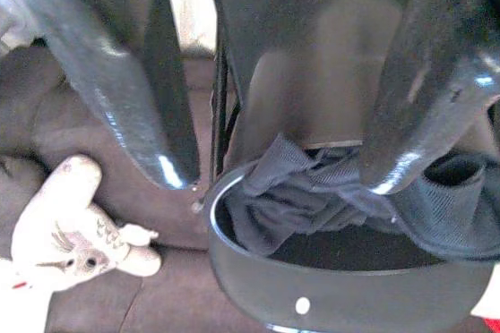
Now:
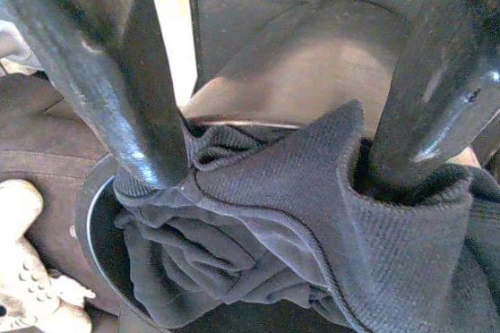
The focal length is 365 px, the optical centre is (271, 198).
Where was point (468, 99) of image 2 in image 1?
on the gripper
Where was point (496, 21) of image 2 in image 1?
on the gripper
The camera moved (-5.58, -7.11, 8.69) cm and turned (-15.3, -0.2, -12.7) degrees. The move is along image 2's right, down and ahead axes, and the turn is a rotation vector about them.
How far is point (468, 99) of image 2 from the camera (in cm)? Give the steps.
Same point in image 1: it moves with the camera, so can't triangulate
Depth ≈ 6.0 cm
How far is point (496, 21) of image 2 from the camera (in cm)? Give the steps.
Same point in image 1: it moves with the camera, so can't triangulate
Depth ≈ 5.3 cm
